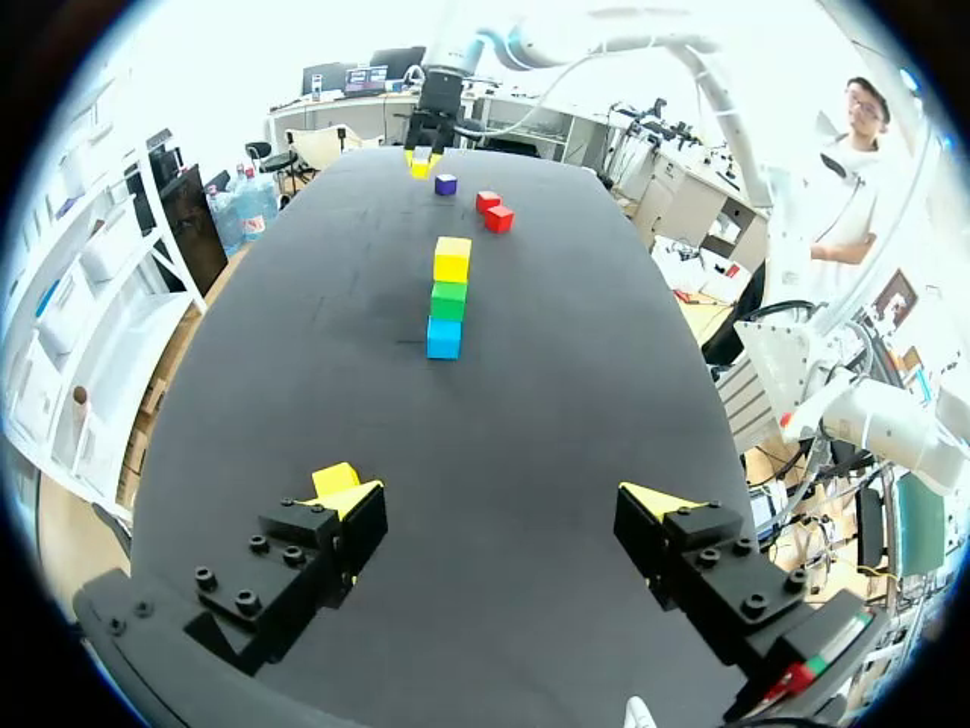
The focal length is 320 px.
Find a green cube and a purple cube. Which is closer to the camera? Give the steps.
Green cube: at (449, 296), depth ≈ 27.7 cm
Purple cube: at (446, 182), depth ≈ 49.1 cm
Comparison: 27.7 < 49.1
Closer: green cube
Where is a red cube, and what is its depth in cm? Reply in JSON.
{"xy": [500, 219], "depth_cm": 43.9}
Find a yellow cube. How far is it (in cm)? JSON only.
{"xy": [452, 251], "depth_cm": 26.9}
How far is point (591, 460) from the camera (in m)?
0.275
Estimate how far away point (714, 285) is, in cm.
179.2
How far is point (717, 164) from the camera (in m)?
1.756
